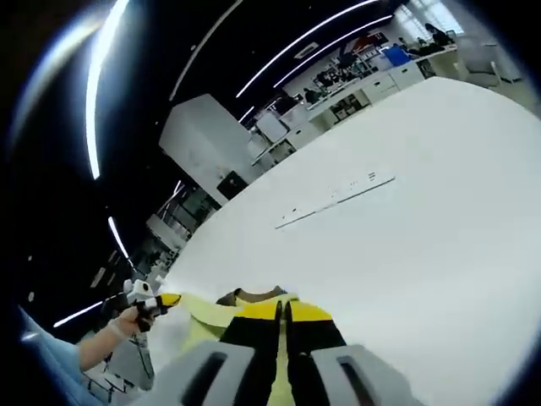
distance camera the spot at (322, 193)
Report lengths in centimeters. 38.6 cm
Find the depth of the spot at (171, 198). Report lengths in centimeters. 499.3 cm
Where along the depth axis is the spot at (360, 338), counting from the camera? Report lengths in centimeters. 12.7 cm
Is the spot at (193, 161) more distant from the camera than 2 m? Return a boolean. true
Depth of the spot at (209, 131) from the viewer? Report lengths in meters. 2.618 m
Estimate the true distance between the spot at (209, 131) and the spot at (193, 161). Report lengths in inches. 25.5 in
